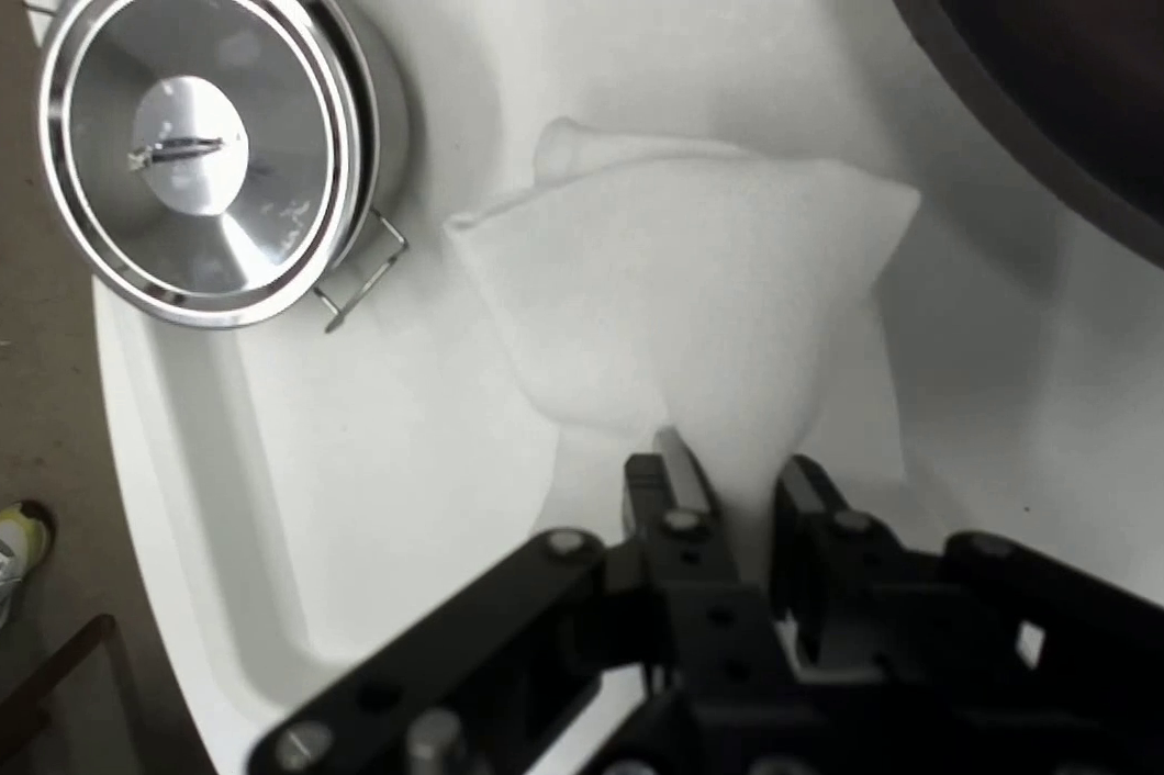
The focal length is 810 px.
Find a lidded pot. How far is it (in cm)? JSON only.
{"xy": [204, 166], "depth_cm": 22.9}
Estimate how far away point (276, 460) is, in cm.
30.0
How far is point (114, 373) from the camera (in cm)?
31.0
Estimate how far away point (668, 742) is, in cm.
8.7
